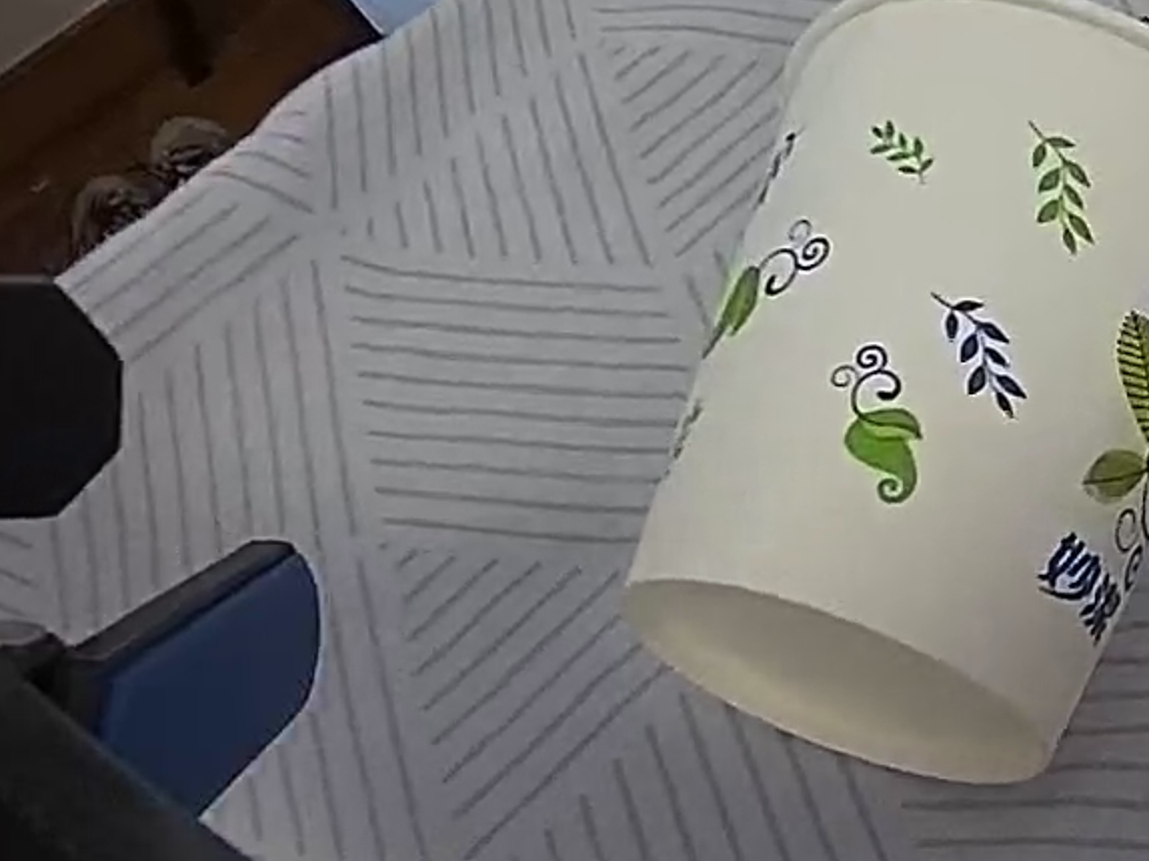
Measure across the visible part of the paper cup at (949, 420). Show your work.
Actual size ≈ 9.4 cm
Edges: (847, 753), (1079, 2)
Apparent size = √((1079 − 847)² + (753 − 2)²) = 786 px
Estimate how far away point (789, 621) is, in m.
0.153
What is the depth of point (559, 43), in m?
0.276
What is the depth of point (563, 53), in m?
0.274
